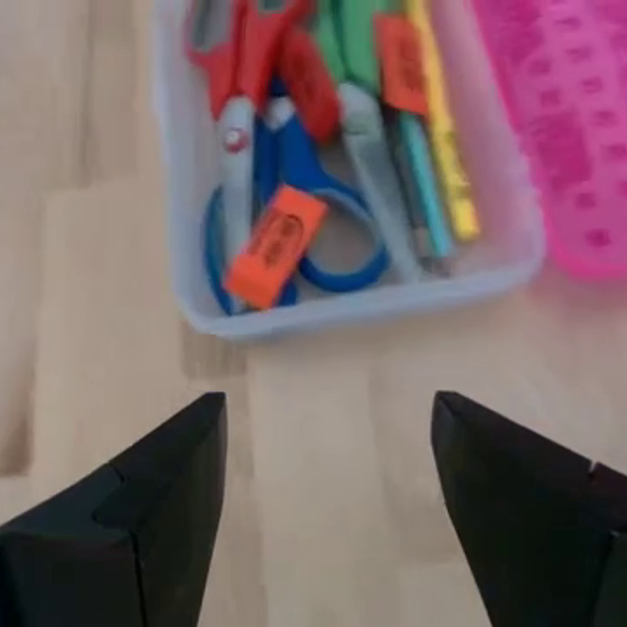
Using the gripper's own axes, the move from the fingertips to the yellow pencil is 59 mm right, 50 mm up and 157 mm forward.
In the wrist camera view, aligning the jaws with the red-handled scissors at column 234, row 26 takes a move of 29 mm left and 90 mm up.
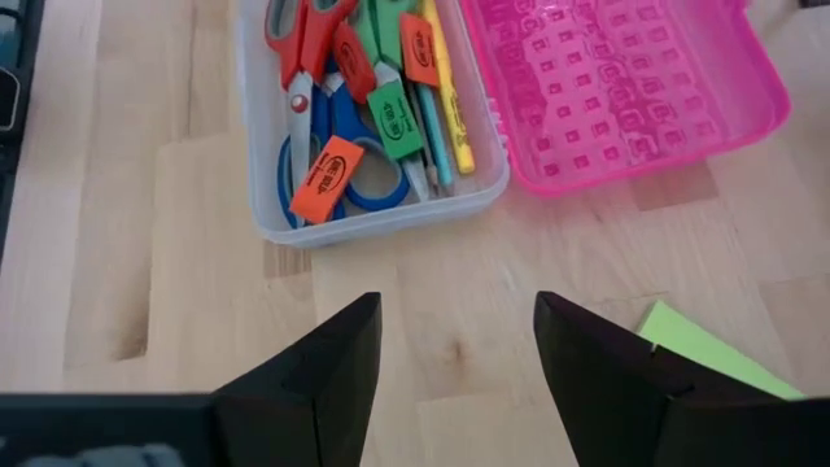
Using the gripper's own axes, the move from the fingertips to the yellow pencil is 15 mm right, 17 mm up and 147 mm forward.
